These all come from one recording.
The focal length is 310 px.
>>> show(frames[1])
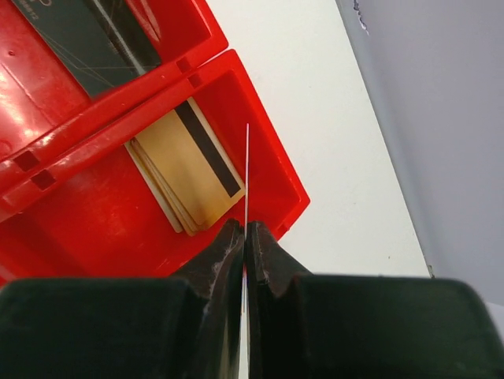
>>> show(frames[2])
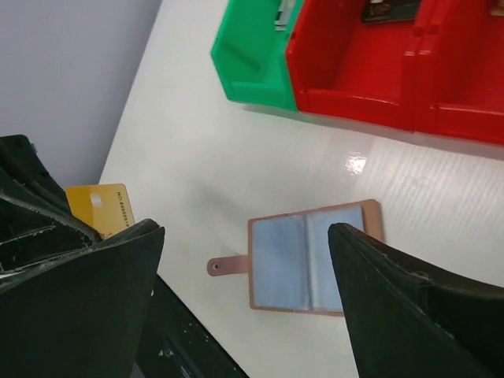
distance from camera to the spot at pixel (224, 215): 41.3 centimeters
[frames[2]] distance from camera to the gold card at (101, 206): 21.0 centimeters
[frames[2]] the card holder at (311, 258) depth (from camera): 31.3 centimeters
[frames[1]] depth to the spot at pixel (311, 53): 33.1 centimeters
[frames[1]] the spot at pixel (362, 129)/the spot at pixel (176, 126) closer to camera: The spot at pixel (176, 126)
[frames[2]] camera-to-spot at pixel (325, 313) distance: 29.5 centimeters
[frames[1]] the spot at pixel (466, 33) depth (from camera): 30.7 centimeters
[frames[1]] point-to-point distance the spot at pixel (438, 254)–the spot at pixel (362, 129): 27.2 centimeters
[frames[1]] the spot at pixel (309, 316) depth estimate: 3.0 centimeters
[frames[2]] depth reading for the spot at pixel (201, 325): 40.4 centimeters
